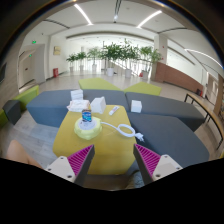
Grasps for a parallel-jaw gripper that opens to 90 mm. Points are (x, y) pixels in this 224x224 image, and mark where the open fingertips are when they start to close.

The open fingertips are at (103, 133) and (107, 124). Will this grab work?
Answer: No

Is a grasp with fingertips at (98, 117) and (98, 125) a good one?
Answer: No

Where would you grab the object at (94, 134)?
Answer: [[78, 116], [94, 116]]

